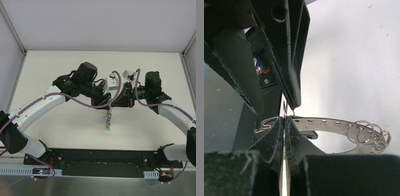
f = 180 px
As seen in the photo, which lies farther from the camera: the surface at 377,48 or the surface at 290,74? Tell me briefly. It would be the surface at 377,48.
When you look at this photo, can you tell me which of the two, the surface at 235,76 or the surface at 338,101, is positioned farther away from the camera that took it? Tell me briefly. Farther: the surface at 338,101
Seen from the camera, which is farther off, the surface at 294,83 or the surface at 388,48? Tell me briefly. It would be the surface at 388,48.
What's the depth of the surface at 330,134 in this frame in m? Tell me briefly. It's about 0.355 m away.
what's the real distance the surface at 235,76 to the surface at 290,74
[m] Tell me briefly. I get 0.041 m.
